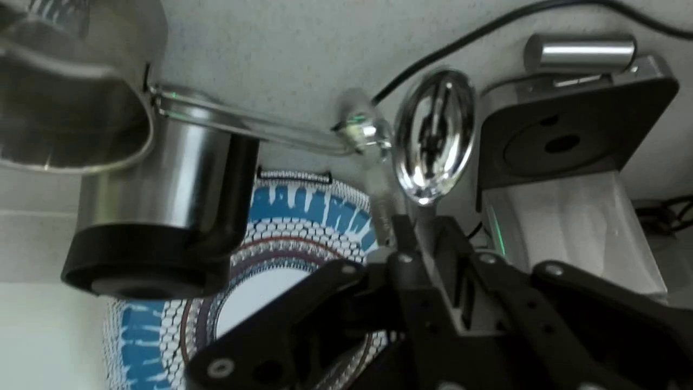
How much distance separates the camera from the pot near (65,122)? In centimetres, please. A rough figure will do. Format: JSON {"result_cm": 32}
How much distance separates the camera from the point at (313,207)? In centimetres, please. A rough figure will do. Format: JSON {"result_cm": 55}
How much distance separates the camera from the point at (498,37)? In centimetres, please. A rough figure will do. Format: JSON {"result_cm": 34}
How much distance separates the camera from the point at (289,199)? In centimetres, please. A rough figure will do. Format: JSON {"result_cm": 53}
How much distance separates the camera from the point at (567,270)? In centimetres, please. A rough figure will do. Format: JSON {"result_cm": 12}
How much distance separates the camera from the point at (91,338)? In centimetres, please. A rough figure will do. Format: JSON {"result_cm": 56}
